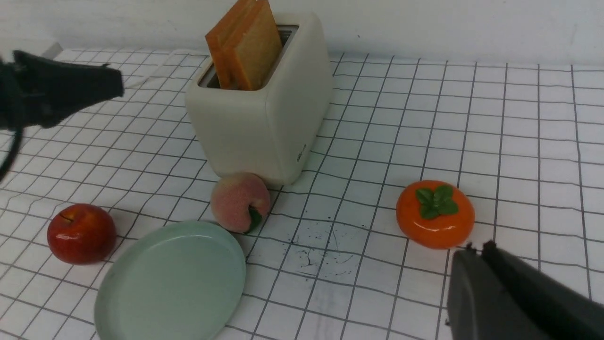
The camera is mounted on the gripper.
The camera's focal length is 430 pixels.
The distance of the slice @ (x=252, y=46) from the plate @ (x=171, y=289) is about 316mm.
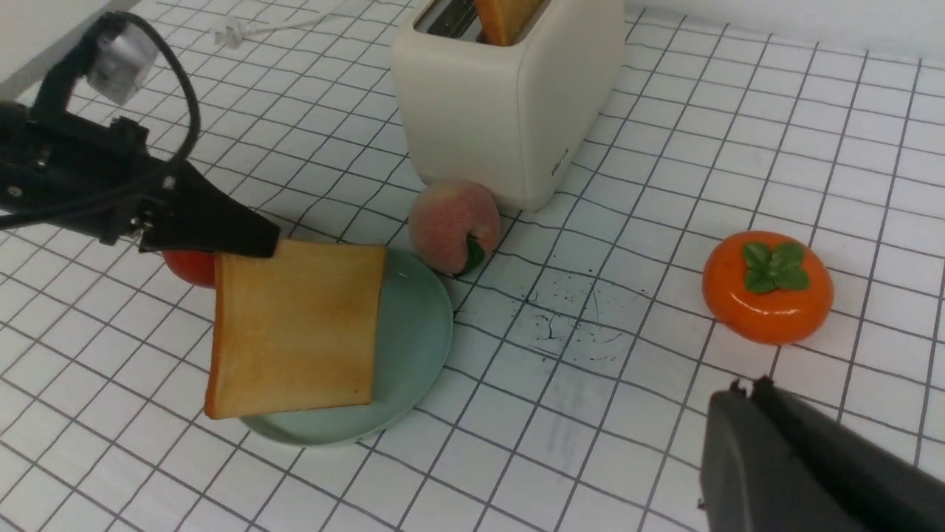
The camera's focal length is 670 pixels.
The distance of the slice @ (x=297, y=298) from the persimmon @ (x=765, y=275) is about 324mm.
